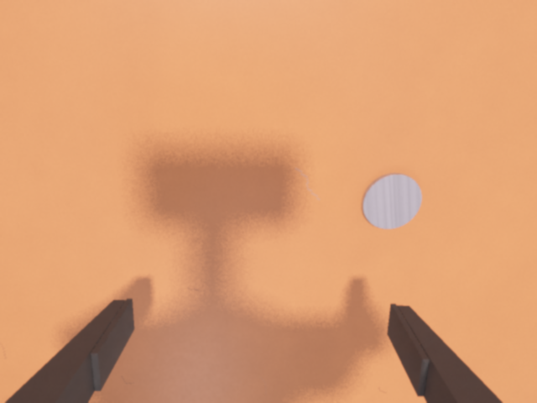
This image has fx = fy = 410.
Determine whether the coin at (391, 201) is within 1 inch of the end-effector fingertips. no
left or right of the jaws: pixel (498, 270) right
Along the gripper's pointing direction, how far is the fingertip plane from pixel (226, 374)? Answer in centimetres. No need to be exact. 4 centimetres
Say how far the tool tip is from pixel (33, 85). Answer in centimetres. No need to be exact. 9 centimetres
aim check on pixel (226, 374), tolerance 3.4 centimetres no
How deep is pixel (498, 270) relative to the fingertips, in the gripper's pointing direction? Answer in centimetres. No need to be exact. 4 centimetres
